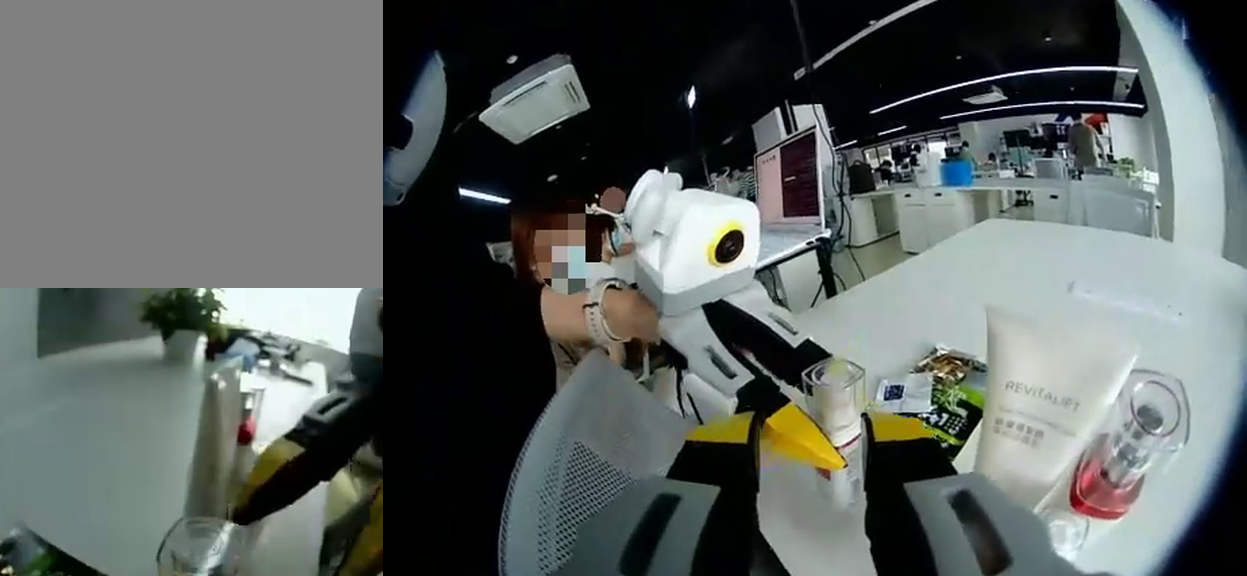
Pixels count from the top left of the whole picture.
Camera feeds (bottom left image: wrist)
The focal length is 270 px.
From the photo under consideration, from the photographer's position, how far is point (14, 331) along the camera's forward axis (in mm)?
2132

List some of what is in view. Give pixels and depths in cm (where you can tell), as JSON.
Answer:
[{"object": "white table", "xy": [53, 452], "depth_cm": 38.3}, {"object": "potted plant", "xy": [188, 304], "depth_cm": 95.7}, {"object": "clear cap", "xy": [202, 563]}]

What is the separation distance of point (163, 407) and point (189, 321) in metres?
0.543

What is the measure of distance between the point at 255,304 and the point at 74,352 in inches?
62.85

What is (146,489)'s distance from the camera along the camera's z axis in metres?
0.328

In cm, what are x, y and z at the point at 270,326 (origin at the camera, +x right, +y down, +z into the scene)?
(66.3, -91.6, 211.7)

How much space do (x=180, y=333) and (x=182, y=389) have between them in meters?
0.373

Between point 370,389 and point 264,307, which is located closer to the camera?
point 370,389

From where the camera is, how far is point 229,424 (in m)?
0.162

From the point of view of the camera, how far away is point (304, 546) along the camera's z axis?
26.1 centimetres

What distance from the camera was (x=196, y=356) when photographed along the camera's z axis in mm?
1138

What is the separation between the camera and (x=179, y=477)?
356 millimetres

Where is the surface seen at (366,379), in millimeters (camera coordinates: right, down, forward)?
(110, -37, 144)

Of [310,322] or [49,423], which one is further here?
[310,322]

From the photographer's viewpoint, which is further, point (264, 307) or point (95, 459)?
point (264, 307)

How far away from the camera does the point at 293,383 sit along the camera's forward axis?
92.7 cm

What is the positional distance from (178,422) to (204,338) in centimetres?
69.3

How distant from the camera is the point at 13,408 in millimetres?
529
